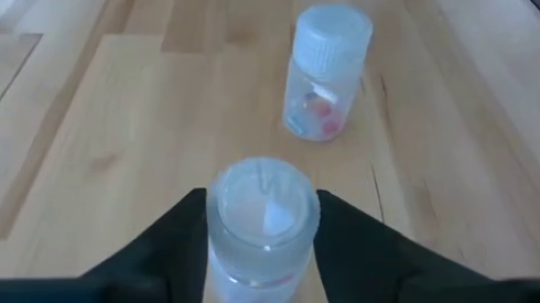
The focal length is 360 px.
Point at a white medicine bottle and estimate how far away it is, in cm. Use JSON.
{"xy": [333, 28], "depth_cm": 17.1}
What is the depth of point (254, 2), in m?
0.32
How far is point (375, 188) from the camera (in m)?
0.20
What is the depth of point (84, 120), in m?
0.23
